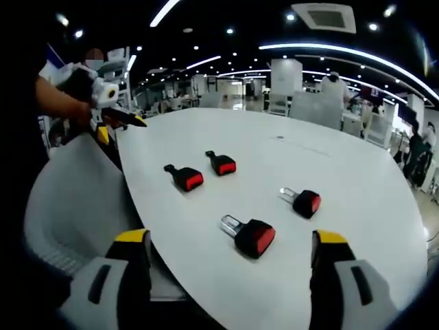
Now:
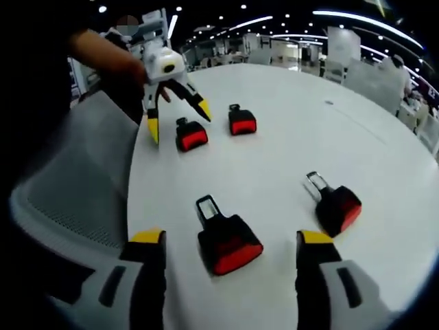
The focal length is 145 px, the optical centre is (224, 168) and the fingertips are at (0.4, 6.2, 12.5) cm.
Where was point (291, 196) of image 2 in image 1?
[275, 204]
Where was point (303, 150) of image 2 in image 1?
[271, 176]
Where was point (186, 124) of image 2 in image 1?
[179, 170]
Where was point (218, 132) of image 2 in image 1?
[206, 174]
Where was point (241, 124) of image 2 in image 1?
[225, 167]
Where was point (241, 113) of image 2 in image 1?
[220, 158]
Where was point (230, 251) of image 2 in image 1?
[261, 235]
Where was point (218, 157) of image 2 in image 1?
[216, 192]
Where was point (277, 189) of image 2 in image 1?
[264, 202]
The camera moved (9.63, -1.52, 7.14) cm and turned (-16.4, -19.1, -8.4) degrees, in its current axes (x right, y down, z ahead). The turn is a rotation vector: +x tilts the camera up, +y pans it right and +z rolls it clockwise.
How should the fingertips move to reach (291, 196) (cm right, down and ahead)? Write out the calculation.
In image 1: (275, 204)
Lens distortion: small
Without the rotation = (275, 204) rotated by (16.4, 19.1, 8.4) degrees = (331, 176)
Disparity in x = 331 − 291 = 40 px
Pixels from centre = 331 − 224 = 107 px
Depth = (focal length × move right − pixels from centre × move ahead) / disparity = (145 × 9.63 − 107 × 7.14) / 40 = (1396.35 − 763.98) / 40 = 632.37 / 40 = 15.8 cm
Right of the camera ≈ 8.0 cm
Down from the camera ≈ 3.4 cm
From the fingertips = (right, down, depth) − fingertips = (8.0, 3.4, 15.8) − (0.4, 6.2, 12.5) = (7.6, -2.8, 3.3) cm
Between the fingers? no
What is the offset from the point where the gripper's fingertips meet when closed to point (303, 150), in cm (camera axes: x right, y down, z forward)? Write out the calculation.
In image 1: (271, 176)
Lens distortion: too large to triangulate
Depth ≈ 22.2 cm
Right of the camera ≈ 13.6 cm
Down from the camera ≈ -3.1 cm
From the fingertips = (right, down, depth) − fingertips = (13.6, -3.1, 22.2) − (0.4, 6.2, 12.5) = (13.2, -9.3, 9.7) cm
Between the fingers? no
